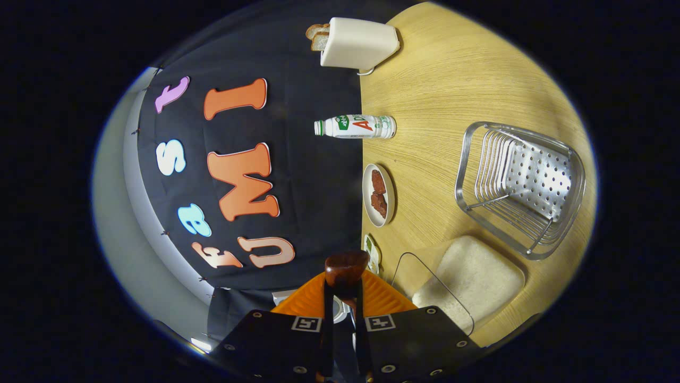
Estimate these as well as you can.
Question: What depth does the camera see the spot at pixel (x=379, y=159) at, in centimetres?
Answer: 51.7 centimetres

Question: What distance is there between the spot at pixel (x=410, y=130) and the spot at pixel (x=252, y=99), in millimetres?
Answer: 612 millimetres

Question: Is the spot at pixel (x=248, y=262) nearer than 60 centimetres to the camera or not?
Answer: No

